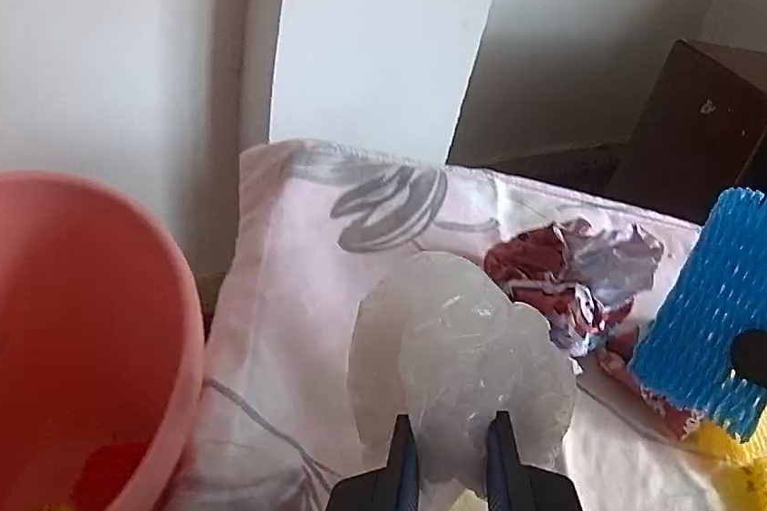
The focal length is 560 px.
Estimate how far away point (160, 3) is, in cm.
47.6
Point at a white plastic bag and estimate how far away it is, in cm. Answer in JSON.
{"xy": [441, 349], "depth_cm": 11.7}
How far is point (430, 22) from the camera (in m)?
0.590
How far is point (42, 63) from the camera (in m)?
0.427
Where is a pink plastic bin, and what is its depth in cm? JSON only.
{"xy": [17, 324], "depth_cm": 26.7}
